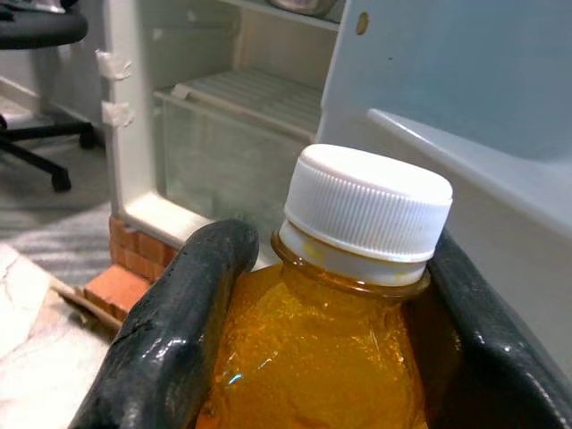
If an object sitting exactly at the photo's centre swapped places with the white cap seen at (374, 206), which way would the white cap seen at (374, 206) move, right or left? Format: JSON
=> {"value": "left"}
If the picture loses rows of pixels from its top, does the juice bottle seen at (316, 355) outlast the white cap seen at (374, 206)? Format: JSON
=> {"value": "yes"}
